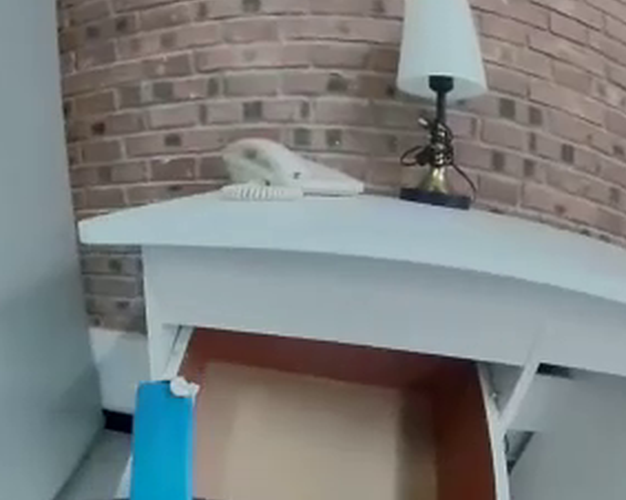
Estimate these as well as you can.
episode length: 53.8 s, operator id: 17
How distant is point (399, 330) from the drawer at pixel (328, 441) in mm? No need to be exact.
roughly 157 mm

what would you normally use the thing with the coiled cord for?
making phone calls

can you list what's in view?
there's a white desk with an open drawer, a phone, a lamp and a blue object near the bottom edge.

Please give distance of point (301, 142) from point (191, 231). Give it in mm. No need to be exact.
roughly 611 mm

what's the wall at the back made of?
it's a brick wall with brownish bricks.

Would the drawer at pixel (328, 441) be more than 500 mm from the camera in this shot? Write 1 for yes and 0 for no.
0

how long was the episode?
53.8 s

